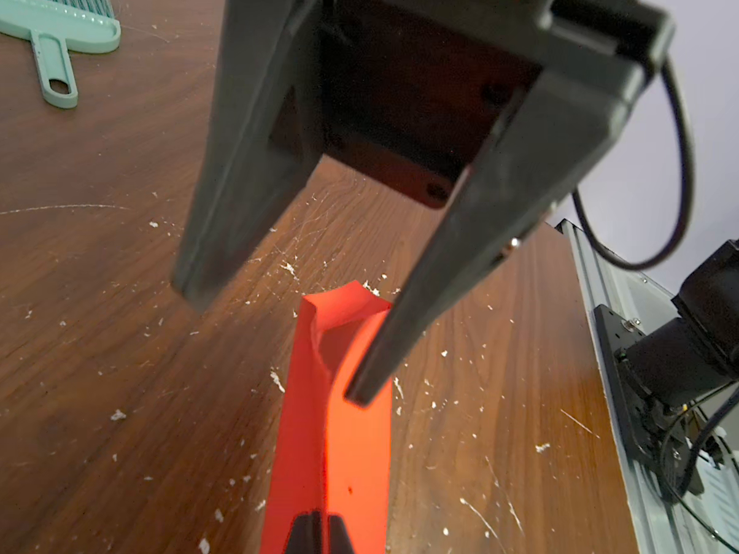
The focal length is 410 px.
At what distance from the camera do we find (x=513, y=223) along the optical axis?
9.0 centimetres

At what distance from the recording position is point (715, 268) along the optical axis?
392mm

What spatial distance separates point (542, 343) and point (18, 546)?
392mm

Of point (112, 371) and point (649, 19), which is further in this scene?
point (112, 371)

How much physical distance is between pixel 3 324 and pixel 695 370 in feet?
1.65

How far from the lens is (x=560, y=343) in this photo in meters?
0.42

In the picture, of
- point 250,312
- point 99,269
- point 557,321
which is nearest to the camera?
point 99,269

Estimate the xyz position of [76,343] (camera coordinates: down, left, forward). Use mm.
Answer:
(29, 136, 174)

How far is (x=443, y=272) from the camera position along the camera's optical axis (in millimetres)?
91

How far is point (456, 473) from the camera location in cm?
24.8

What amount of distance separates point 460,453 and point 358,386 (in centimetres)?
19.2

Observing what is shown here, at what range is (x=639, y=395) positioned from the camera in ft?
1.36

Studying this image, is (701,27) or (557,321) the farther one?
(701,27)

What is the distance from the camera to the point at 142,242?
0.749 ft

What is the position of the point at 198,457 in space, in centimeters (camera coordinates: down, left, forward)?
(7.5, 7.6, 17.3)

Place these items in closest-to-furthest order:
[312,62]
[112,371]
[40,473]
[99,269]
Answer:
[312,62], [40,473], [112,371], [99,269]

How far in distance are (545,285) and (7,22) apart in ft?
1.76

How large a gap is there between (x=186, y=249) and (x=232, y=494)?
0.401ft

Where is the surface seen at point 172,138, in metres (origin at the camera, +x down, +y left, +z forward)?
(-0.100, 0.153, 0.304)

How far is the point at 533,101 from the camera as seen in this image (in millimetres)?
90

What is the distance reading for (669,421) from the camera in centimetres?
40.4

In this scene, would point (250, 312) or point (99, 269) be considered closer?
point (99, 269)

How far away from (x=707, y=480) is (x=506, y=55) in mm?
449
